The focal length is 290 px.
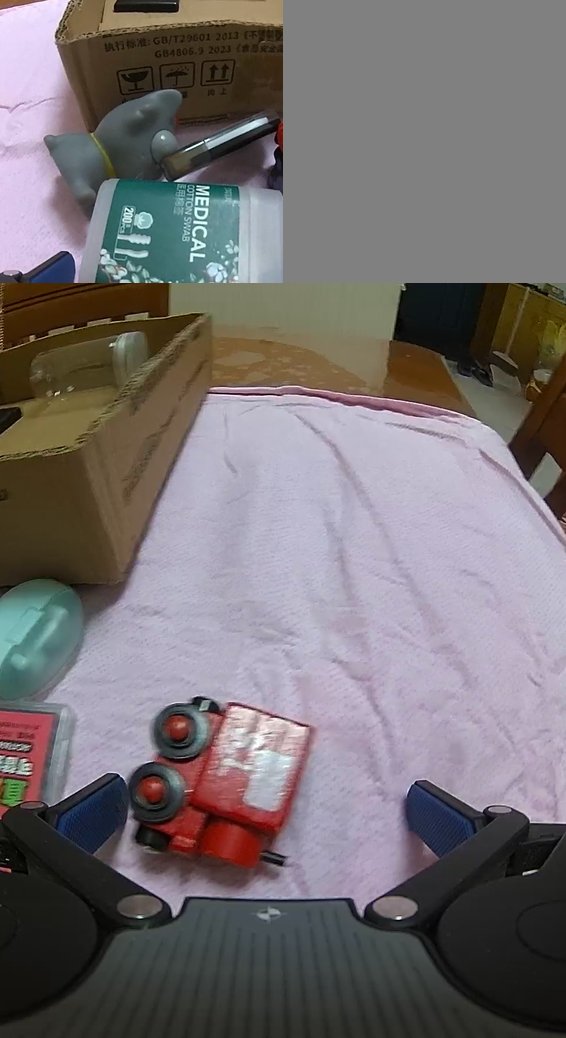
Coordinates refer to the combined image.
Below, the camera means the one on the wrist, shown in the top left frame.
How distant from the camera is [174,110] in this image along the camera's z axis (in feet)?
0.485

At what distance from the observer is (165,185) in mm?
122

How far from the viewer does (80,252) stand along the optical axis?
14.8cm

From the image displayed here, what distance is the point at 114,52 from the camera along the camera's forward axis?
0.151 metres

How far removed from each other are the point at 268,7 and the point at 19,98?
11.18 inches

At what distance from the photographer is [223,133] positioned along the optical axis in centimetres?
13.7

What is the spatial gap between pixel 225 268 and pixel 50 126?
0.522 feet

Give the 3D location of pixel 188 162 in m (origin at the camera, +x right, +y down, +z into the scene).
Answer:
(0.021, 0.010, 0.132)

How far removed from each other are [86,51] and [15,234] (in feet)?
0.366

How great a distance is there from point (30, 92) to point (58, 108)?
3.9 centimetres

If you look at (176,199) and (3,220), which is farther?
(3,220)

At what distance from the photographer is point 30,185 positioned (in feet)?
0.585

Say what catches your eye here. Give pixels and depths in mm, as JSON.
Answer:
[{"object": "black case", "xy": [146, 0], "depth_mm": 285}, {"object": "cardboard box", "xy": [252, 78], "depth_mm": 170}, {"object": "grey toy", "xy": [115, 145], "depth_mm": 143}]

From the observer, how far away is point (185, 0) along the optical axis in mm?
306

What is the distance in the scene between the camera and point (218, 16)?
10.80 inches

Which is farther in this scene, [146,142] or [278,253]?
[146,142]

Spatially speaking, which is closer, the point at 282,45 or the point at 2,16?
the point at 282,45

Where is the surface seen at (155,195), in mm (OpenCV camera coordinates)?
(5, 22, 119)
